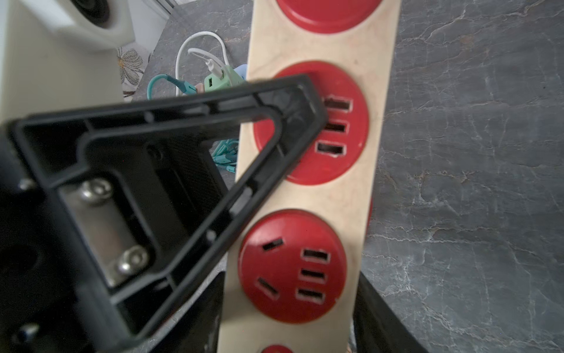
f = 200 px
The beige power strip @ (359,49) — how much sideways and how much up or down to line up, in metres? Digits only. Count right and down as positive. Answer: 0.022, -0.092
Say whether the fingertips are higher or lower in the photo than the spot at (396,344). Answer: higher
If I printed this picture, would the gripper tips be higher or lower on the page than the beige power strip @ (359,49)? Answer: lower
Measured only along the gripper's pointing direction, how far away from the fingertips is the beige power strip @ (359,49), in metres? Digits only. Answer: 0.010
